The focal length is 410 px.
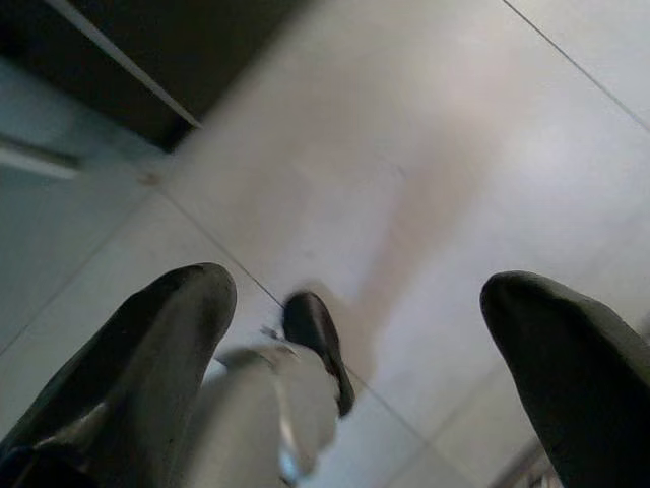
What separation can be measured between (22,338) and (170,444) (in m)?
0.75

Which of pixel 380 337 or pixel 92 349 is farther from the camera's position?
pixel 380 337

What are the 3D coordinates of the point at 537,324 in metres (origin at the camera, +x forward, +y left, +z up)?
(0.082, -0.042, -0.017)

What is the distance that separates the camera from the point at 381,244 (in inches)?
24.12

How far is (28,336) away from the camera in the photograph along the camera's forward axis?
0.65m

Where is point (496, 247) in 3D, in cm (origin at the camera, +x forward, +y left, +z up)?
(60.1, -24.9, -0.9)

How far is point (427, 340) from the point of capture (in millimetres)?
606

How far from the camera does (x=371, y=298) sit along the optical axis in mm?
613

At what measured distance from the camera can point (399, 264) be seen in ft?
2.00

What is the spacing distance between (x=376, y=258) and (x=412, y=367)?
0.17 m

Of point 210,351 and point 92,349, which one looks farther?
point 210,351

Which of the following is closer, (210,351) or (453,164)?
(210,351)

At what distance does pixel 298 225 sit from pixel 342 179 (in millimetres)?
96

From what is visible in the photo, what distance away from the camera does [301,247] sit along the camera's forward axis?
0.62 meters

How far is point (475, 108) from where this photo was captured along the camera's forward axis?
0.61m

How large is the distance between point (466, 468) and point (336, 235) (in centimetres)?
39.0

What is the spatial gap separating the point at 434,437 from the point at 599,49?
622mm

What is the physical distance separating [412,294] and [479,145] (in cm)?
24.1

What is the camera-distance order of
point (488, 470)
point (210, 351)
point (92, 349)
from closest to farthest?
point (92, 349)
point (210, 351)
point (488, 470)

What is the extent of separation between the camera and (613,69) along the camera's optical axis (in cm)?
60.4

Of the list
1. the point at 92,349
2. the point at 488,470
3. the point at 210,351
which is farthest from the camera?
the point at 488,470

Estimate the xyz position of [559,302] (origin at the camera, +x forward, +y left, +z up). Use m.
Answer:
(0.076, -0.043, -0.011)

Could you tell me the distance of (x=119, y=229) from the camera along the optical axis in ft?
2.10
